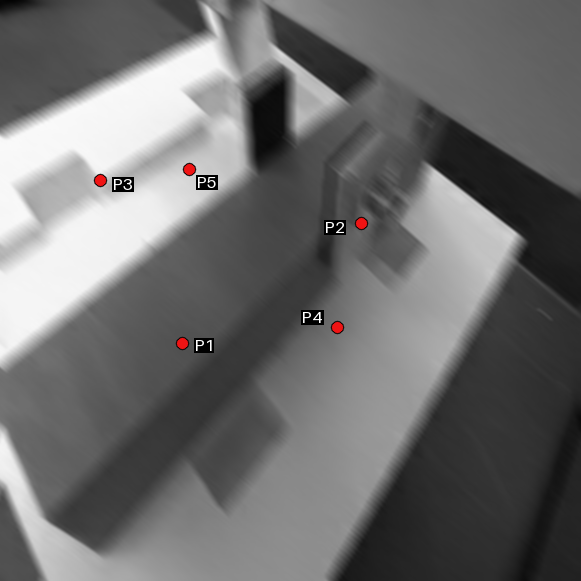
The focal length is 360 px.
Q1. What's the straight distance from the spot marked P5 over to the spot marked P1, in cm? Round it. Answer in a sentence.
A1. A straight line from the spot marked P5 to the spot marked P1 would be 13 centimetres long.

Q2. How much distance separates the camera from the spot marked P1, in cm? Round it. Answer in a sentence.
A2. Seen from the camera, the spot marked P1 lies at a depth of 10 centimetres.

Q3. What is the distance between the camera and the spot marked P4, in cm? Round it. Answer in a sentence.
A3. In this image, the depth of the spot marked P4 is roughly 15 centimetres.

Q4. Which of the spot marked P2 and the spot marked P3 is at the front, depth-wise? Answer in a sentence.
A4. Of the spot marked P2 and the spot marked P3, the shallower in depth is the spot marked P2.

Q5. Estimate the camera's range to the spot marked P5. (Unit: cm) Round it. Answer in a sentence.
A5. The scene depth at the spot marked P5 is 21 centimetres.

